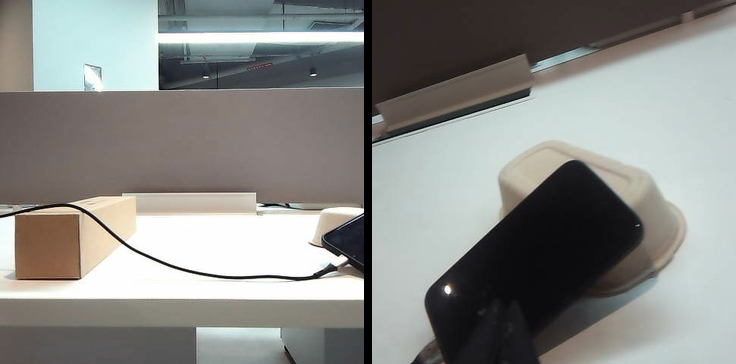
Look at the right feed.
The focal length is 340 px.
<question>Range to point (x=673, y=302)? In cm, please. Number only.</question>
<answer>23.5</answer>
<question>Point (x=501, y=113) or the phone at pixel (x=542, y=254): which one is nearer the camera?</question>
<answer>phone at pixel (x=542, y=254)</answer>
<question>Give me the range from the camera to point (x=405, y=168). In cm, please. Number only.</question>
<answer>56.3</answer>
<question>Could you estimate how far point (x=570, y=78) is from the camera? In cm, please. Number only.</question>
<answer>65.4</answer>
